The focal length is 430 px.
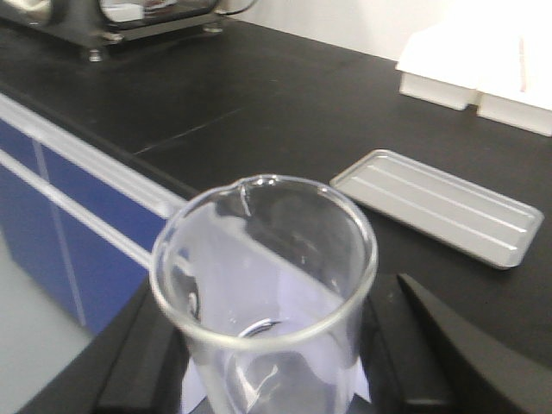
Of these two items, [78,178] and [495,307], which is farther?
[78,178]

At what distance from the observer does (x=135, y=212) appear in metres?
0.720

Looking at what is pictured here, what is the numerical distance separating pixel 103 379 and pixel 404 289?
0.225 ft

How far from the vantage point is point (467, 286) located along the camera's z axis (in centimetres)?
44.7

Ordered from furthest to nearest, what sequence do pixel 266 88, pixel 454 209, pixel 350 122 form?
pixel 266 88 > pixel 350 122 > pixel 454 209

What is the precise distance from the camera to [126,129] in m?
0.685

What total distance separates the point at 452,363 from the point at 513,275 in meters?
0.450

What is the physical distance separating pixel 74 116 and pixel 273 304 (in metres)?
0.688

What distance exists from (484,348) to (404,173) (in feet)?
1.837

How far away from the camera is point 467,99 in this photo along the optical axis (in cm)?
82.0

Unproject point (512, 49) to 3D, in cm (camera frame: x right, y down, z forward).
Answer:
(45.3, -27.6, 82.9)

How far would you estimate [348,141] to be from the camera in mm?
700

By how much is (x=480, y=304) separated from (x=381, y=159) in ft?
0.894

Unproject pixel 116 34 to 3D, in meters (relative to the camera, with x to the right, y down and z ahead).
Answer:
(-0.332, -0.331, 0.902)

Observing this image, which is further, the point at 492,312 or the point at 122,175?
the point at 122,175

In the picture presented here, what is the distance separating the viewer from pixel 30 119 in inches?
32.16

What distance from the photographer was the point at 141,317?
93mm

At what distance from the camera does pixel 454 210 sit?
1.795ft

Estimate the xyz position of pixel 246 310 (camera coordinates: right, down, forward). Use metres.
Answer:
(-0.009, 0.036, 0.131)

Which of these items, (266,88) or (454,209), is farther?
(266,88)

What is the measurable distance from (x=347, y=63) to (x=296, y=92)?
9.95 inches

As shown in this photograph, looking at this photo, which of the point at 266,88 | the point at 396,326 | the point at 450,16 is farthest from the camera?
the point at 450,16

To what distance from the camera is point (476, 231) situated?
51.4 centimetres
